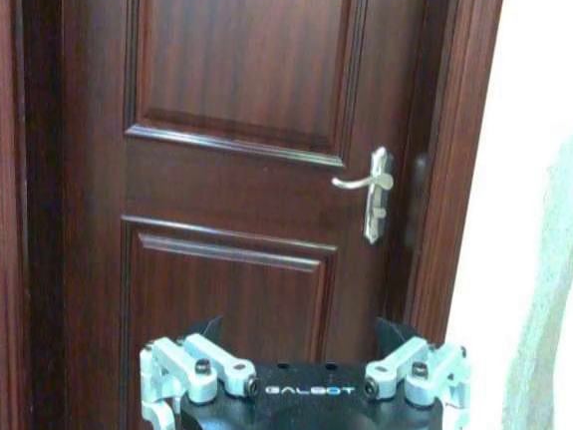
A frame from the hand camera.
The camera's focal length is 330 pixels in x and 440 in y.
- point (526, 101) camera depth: 22.4 inches
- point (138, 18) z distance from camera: 24.5 inches
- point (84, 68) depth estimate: 24.8 inches
